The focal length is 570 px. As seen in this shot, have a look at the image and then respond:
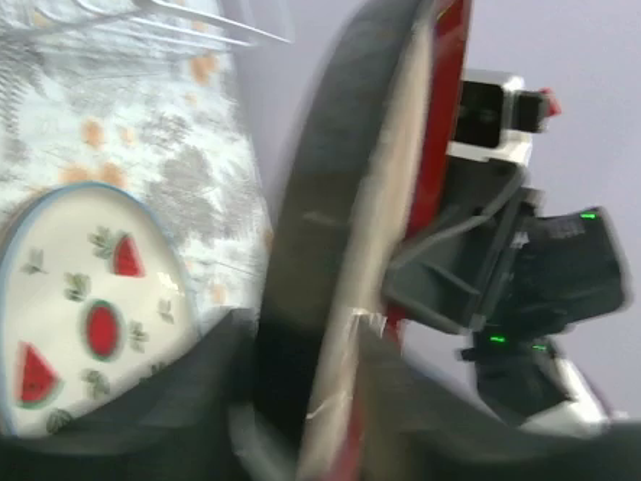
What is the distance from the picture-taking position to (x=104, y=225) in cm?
38.9

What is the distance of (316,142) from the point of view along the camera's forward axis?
12.0cm

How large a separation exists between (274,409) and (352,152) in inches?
2.20

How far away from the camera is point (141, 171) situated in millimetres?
480

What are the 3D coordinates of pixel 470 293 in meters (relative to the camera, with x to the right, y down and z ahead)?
(0.080, 0.028, 0.306)

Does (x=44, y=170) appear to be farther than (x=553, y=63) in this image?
No

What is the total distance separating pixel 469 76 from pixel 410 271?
15.5 centimetres

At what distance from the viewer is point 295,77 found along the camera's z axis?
0.753 m

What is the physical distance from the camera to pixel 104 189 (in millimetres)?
382

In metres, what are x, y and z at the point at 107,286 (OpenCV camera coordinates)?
(-0.146, 0.031, 0.383)

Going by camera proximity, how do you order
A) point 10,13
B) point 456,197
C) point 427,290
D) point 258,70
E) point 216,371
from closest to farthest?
point 216,371
point 427,290
point 456,197
point 10,13
point 258,70

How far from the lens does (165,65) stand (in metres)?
0.553

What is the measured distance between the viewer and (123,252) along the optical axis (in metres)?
0.406

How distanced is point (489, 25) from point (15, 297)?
2.007ft

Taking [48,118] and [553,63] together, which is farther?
[553,63]

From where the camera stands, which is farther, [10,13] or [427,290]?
[10,13]

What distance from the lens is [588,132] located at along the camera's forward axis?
68.9 cm

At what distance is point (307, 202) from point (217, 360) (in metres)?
0.037

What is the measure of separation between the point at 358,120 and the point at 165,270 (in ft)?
1.184

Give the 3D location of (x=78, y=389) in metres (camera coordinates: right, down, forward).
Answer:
(-0.147, 0.090, 0.338)

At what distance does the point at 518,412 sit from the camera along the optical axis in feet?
1.366

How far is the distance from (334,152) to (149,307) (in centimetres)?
34.2

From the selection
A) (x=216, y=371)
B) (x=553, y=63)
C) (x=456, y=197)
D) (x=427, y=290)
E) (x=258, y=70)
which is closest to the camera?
(x=216, y=371)
